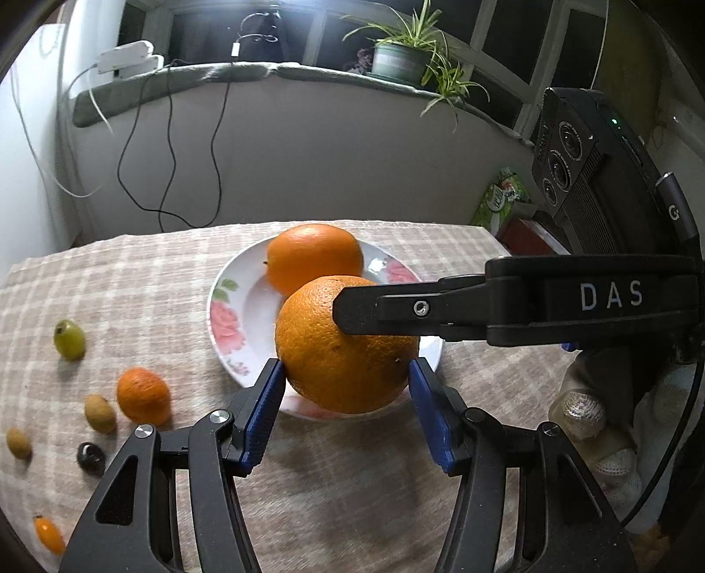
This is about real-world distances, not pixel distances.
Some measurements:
- Measure the straight-line distance from the spot at <465, 264> to the spot at <265, 496>.
- 13.5 inches.
- What's the camera's distance to the spot at <276, 373>?
- 4.3 inches.
- How much more depth does the spot at <464, 139> have than the spot at <465, 264>?
- 10.7 inches.
- distance from the spot at <378, 524> to the spot at <276, 373>?
- 4.7 inches.
